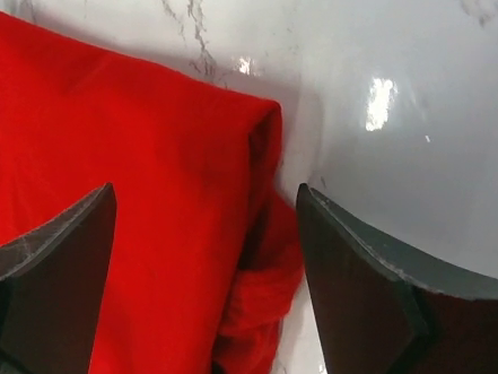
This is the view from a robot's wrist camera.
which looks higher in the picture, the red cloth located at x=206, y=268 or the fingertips the fingertips
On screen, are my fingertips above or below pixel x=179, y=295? above
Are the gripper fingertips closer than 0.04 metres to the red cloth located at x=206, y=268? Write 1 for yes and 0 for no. 1
